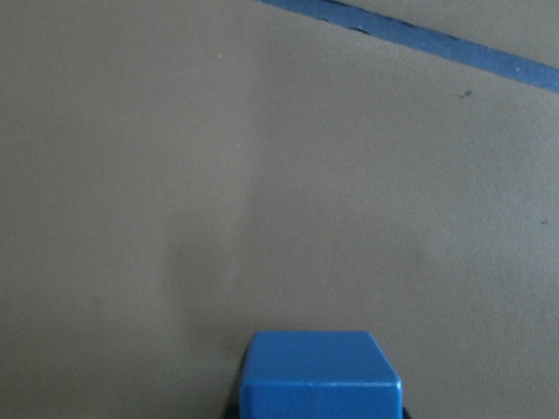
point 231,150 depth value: 18.6 centimeters
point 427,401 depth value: 18.2 centimeters
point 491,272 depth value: 18.0 centimeters
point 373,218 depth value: 18.3 centimeters
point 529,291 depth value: 17.9 centimeters
